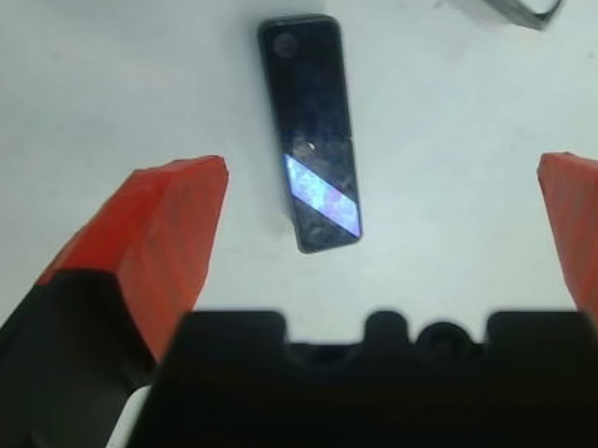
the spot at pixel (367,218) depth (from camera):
19.5 cm
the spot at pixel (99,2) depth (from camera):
14.4 cm
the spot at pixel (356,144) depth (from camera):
17.7 cm
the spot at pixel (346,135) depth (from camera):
16.6 cm
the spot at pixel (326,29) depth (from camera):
14.7 cm
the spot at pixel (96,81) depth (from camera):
15.5 cm
